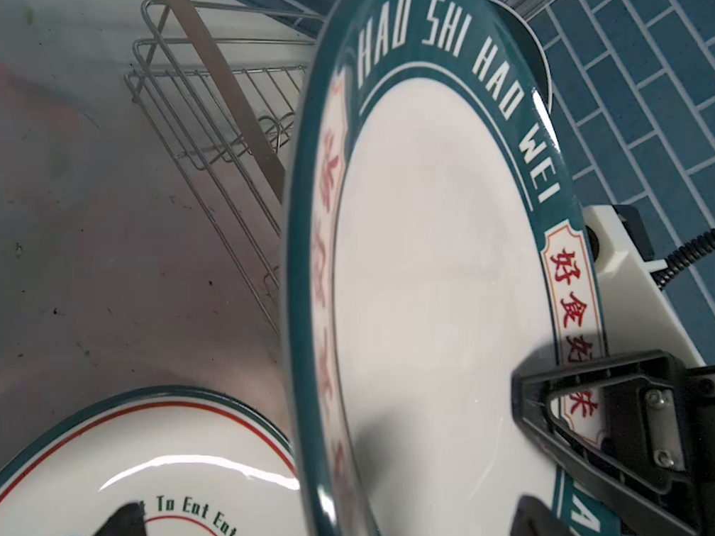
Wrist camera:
### Is the teal-banded plate at <437, 253> on the gripper's right or left side? Tell me briefly.
Right!

### how far forward must the claw go to be level with the teal-banded plate at <437, 253>
Tell me briefly.
Looks like 7.6 centimetres.

### In the eye-in-hand camera, how far vertically is the teal-banded plate at <437, 253> from the gripper's approach line? Tell me briefly.
Roughly 1.5 centimetres up.

